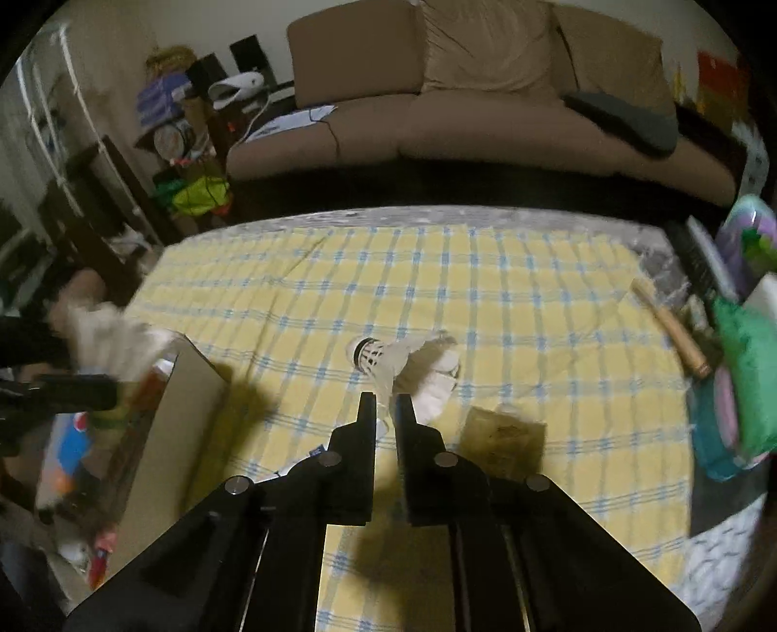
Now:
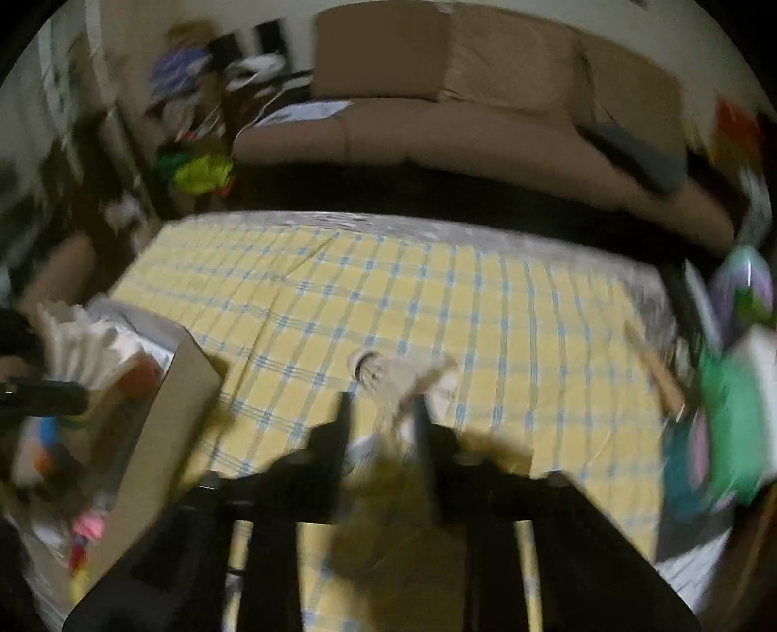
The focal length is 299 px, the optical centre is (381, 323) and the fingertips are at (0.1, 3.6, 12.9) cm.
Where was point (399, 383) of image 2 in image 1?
[393, 365]
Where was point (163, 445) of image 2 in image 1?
[172, 452]
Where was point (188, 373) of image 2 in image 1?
[192, 381]
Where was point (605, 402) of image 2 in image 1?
[620, 367]
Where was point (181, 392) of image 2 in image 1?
[187, 399]
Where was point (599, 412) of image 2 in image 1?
[616, 378]
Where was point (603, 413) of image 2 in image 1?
[620, 379]
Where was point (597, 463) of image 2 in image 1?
[618, 431]
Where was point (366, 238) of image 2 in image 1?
[359, 231]
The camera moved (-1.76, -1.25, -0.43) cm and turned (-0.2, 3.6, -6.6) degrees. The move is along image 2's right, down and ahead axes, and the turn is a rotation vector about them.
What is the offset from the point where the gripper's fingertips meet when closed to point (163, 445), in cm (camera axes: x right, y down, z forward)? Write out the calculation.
Match in image 1: (172, 452)
Lens distortion: too large to triangulate
Depth by eye ≈ 16.2 cm
Right of the camera ≈ -15.9 cm
Down from the camera ≈ 8.9 cm
From the fingertips = (right, down, depth) - fingertips = (-15.9, 8.9, 16.2) - (0.1, 3.6, 12.9) = (-16.0, 5.3, 3.3) cm
Between the fingers? no
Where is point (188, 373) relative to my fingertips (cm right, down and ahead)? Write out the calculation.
Match in image 1: (192, 381)
Lens distortion: too large to triangulate
Depth by eye ≈ 19.0 cm
Right of the camera ≈ -14.6 cm
Down from the camera ≈ 3.8 cm
From the fingertips = (right, down, depth) - fingertips = (-14.6, 3.8, 19.0) - (0.1, 3.6, 12.9) = (-14.7, 0.2, 6.1) cm
Between the fingers? no
